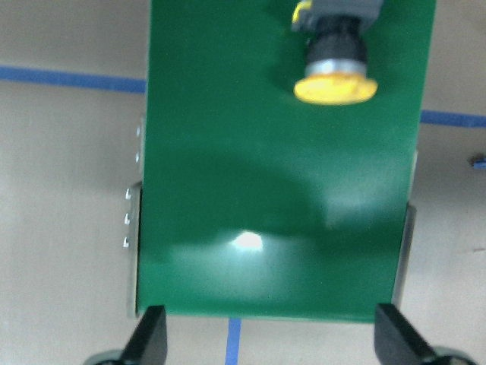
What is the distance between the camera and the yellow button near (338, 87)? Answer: It's 176 mm away.
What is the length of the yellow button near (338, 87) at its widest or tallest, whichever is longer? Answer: About 43 mm.
